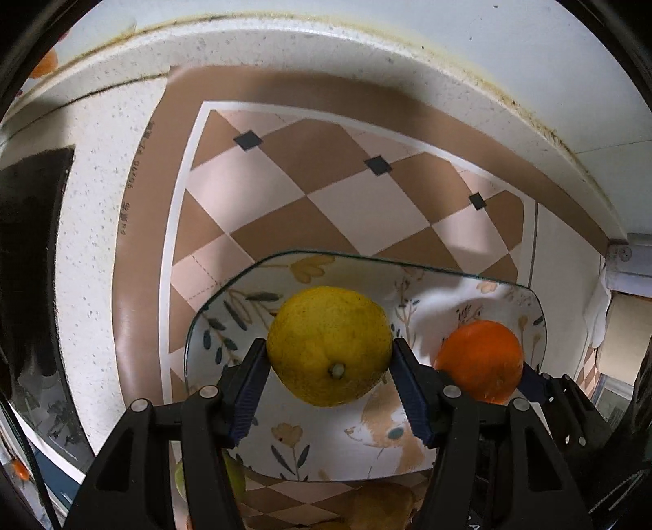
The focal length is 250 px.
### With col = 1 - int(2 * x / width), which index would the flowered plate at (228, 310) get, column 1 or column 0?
column 1

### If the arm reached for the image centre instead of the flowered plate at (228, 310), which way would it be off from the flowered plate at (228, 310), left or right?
right

